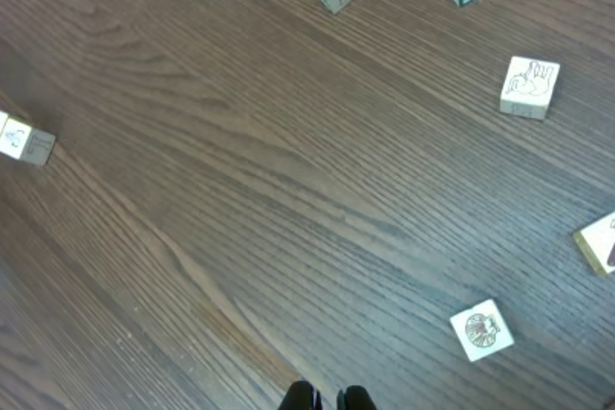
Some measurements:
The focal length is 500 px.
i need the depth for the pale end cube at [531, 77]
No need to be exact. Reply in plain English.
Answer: The distance between the lens and the pale end cube at [531, 77] is 32 cm.
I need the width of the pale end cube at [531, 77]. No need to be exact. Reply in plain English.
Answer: A grasp on the pale end cube at [531, 77] requires a jaw opening of about 3 cm.
